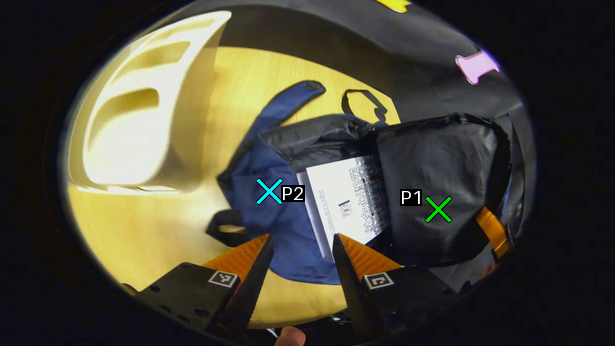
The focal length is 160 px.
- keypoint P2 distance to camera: 201 millimeters.
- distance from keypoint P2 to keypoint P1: 238 millimeters.
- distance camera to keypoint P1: 156 millimeters.
